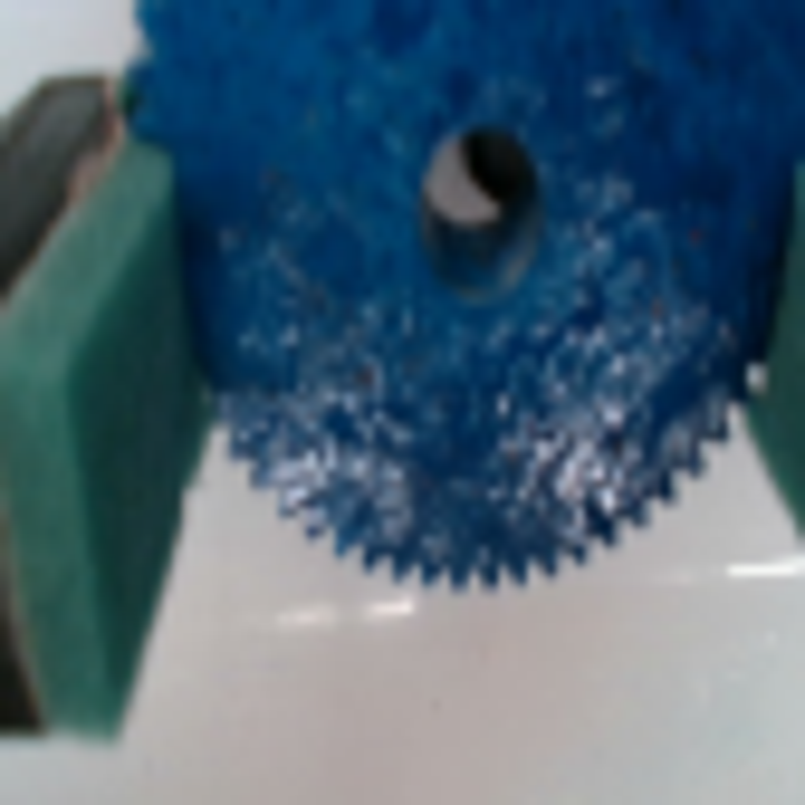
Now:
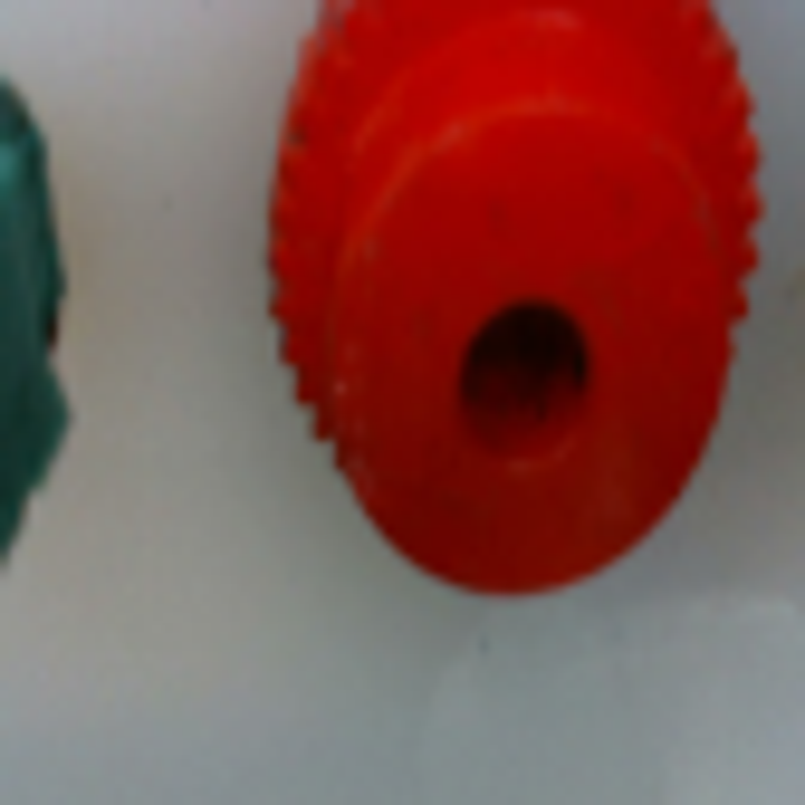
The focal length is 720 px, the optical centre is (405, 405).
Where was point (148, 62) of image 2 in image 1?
out of view
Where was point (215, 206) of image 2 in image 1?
out of view
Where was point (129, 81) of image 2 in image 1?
out of view
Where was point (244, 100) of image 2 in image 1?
out of view
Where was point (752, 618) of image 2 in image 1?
out of view
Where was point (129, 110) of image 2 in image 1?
out of view
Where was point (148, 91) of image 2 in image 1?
out of view
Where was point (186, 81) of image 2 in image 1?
out of view
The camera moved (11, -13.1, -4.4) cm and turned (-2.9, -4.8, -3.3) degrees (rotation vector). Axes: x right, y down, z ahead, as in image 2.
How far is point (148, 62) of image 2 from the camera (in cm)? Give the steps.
In image 1: out of view, so can't triangulate
Depth ≈ 21.8 cm
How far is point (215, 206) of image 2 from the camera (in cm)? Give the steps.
In image 1: out of view, so can't triangulate
Depth ≈ 22.9 cm
